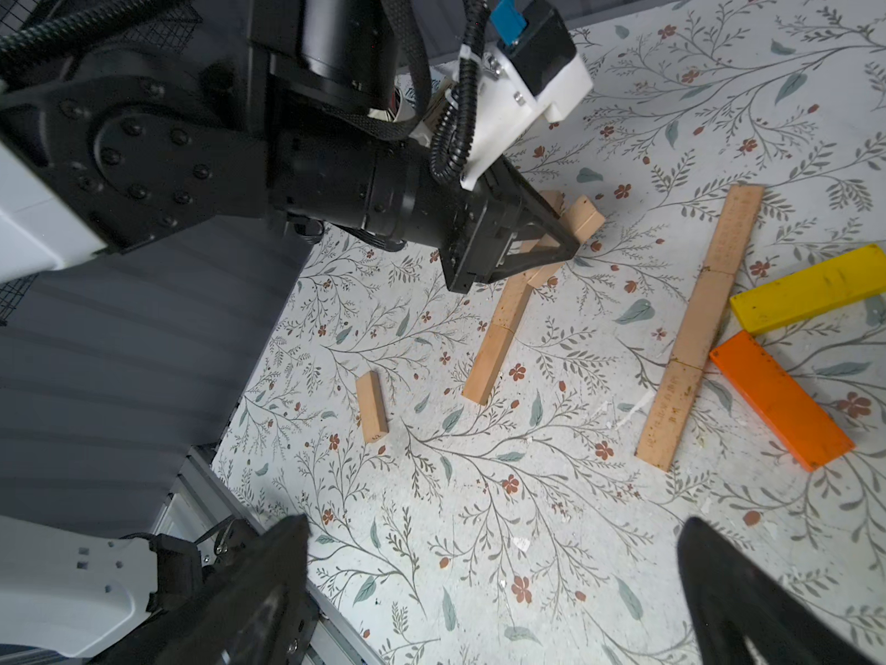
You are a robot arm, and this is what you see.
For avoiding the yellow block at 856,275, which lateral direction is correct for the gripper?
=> Left
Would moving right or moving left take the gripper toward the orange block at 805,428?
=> Right
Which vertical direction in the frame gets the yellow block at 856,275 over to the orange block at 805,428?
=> Down
